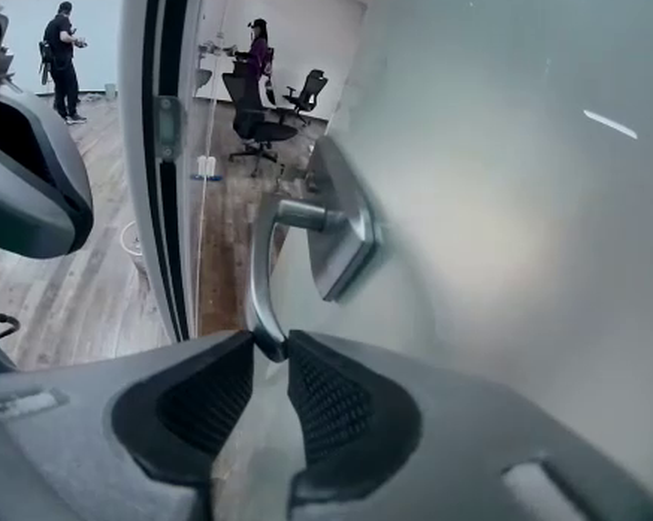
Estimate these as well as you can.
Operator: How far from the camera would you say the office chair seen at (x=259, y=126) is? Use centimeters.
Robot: 174.7 centimeters.
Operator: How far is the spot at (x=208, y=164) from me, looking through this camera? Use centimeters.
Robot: 161.1 centimeters.
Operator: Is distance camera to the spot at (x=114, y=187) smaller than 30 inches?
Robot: No.
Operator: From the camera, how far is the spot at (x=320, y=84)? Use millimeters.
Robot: 3328 millimeters.
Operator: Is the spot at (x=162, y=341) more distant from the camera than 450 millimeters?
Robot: Yes.
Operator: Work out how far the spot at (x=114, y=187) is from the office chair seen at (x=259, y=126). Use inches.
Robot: 54.0 inches.
